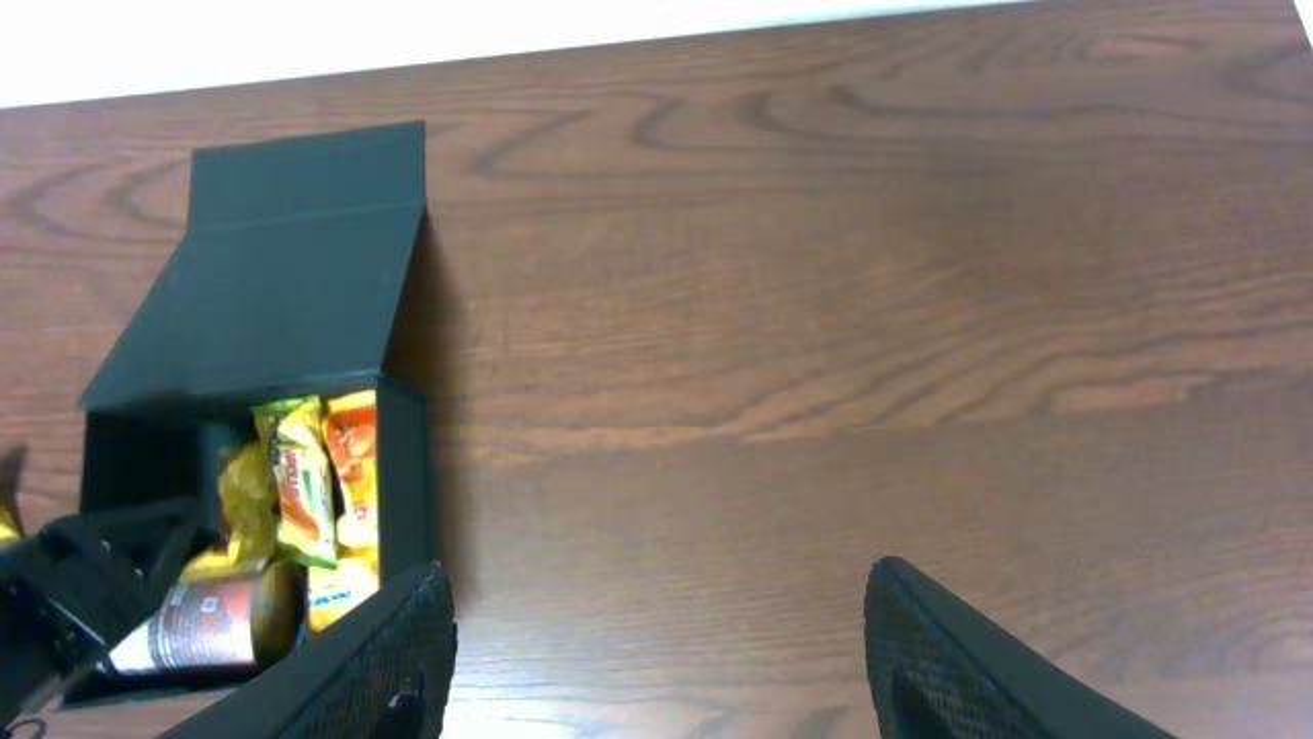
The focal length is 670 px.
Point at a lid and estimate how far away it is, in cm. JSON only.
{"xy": [267, 310], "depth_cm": 47.1}
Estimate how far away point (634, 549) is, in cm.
47.0
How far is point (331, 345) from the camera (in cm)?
44.1
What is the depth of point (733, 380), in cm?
49.6
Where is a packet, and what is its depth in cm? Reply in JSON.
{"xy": [284, 417], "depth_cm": 45.1}
